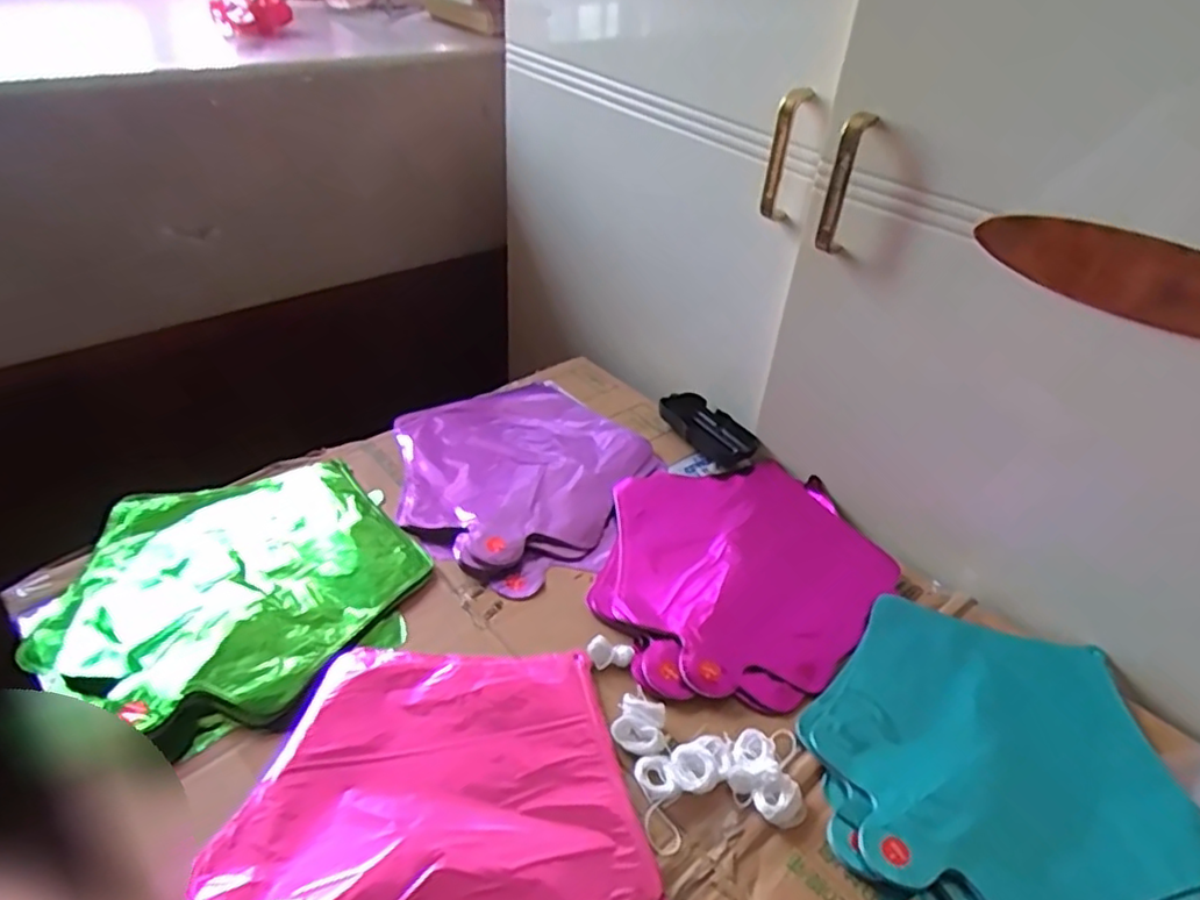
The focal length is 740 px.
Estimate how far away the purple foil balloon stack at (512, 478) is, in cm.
68.3
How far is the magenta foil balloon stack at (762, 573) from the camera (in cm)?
60.1
